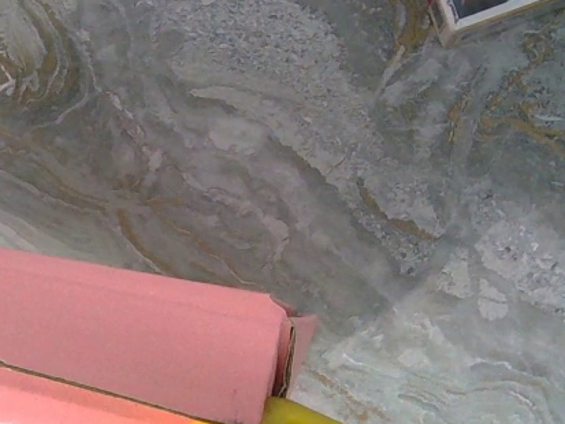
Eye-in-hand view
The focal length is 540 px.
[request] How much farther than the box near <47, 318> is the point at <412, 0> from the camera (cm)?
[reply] 12.4
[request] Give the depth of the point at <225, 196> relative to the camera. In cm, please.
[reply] 22.9
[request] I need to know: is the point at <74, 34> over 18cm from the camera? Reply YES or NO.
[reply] YES.
